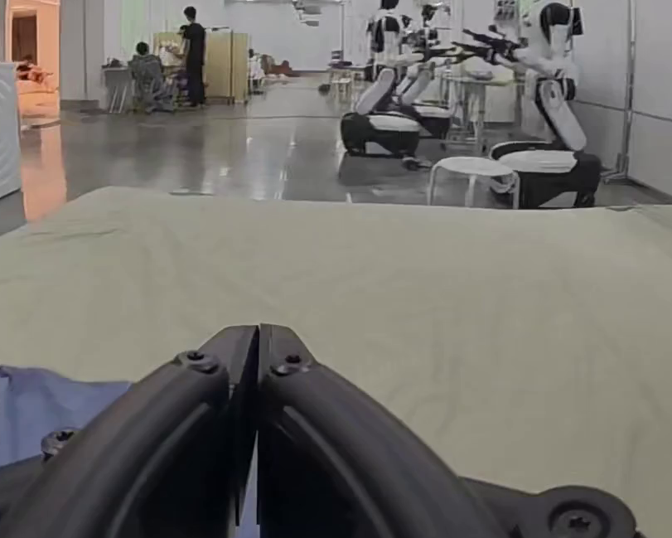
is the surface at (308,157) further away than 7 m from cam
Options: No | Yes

No

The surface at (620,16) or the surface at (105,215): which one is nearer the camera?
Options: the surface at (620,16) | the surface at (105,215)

the surface at (105,215)

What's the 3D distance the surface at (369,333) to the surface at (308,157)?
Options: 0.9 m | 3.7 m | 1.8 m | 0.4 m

3.7 m

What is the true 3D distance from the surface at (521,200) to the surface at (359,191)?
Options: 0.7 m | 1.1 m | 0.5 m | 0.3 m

1.1 m

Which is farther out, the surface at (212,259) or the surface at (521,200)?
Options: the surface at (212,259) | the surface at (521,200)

the surface at (521,200)

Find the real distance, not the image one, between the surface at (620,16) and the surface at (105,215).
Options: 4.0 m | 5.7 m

4.0 m

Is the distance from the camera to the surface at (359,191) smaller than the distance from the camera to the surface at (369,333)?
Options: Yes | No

No

